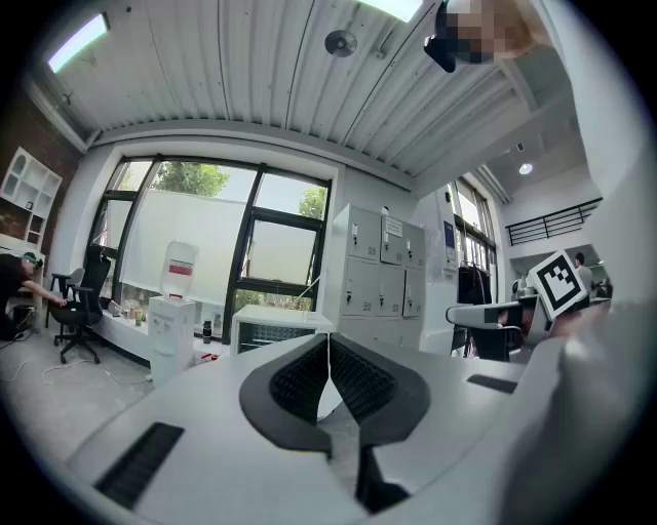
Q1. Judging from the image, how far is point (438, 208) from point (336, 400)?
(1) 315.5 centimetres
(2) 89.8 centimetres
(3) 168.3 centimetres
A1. 1

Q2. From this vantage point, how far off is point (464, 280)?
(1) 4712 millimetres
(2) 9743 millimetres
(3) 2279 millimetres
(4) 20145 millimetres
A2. 3

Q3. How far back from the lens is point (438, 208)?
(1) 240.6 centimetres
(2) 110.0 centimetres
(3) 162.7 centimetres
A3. 1

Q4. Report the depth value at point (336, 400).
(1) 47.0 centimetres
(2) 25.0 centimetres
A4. 1

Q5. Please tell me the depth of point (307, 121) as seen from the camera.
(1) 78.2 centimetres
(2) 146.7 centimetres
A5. 2

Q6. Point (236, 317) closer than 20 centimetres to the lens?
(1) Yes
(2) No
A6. 2

